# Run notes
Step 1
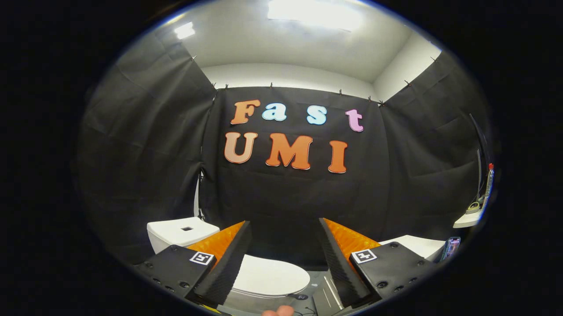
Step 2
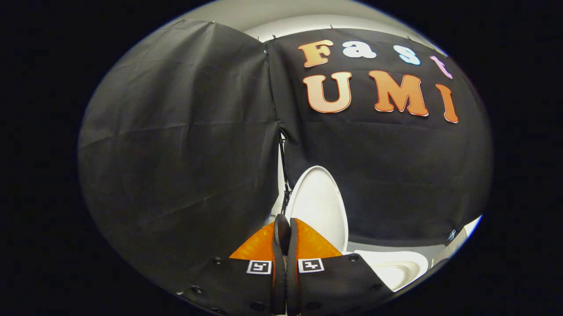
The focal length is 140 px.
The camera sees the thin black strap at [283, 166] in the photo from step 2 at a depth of 1.21 m.
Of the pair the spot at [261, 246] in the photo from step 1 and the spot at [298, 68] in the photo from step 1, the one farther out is the spot at [298, 68] in the photo from step 1.
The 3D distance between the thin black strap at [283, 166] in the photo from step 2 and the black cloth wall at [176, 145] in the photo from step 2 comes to 0.86 m.
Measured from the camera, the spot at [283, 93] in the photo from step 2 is 0.94 m away.
